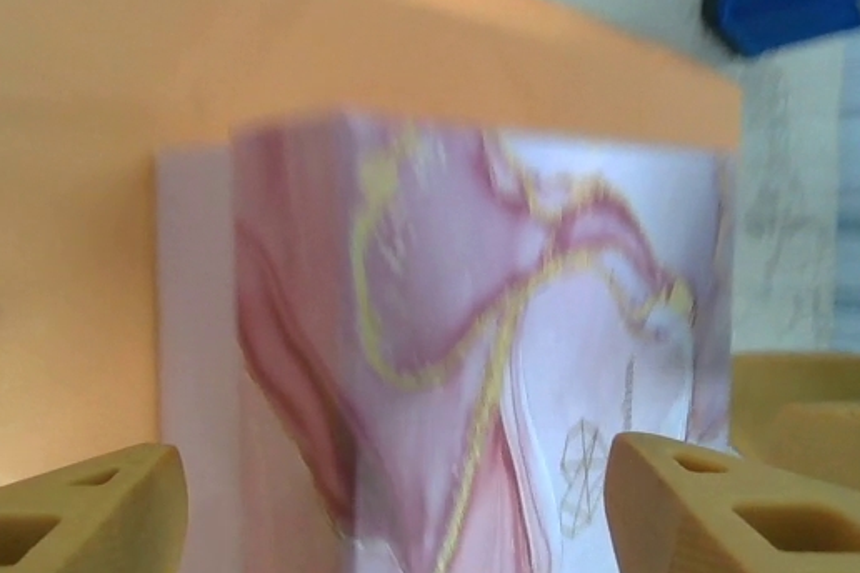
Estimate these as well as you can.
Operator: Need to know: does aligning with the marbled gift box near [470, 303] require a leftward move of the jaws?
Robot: no
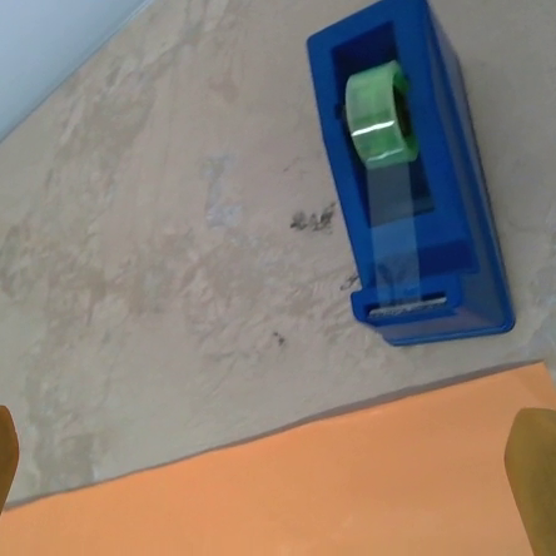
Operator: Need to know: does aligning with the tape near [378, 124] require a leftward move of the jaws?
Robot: no
